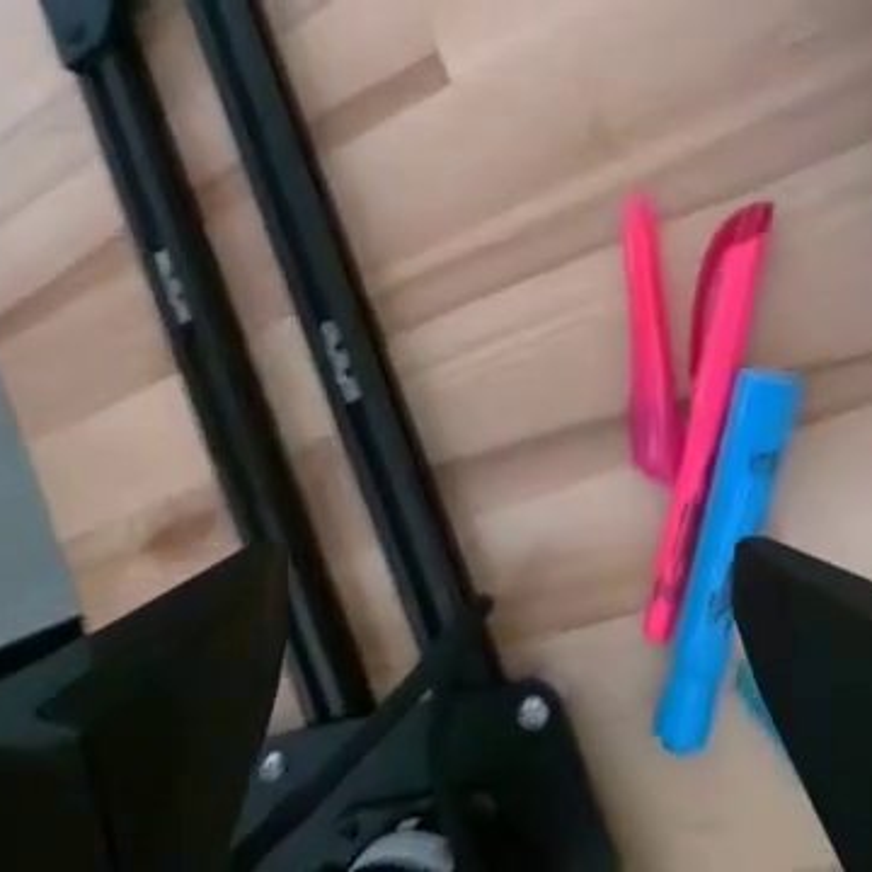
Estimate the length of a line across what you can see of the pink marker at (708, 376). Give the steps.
Physical size ~ 13.7 cm
Edge pixels: (650, 641), (745, 208)
Size in the image = sqrt((745 - 650)**2 + (641 - 208)**2) = 443 px
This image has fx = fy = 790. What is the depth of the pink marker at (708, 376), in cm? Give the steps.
Distance from the camera = focal length * physical size / size in the image = 790 * 13.7 / 443 = 24.4 cm
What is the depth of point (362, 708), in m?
0.29
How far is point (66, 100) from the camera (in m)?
0.32
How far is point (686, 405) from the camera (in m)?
0.25
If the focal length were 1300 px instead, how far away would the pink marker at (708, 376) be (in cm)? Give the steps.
Distance from the camera = focal length * physical size / size in the image = 1300 * 13.7 / 443 = 40.2 cm
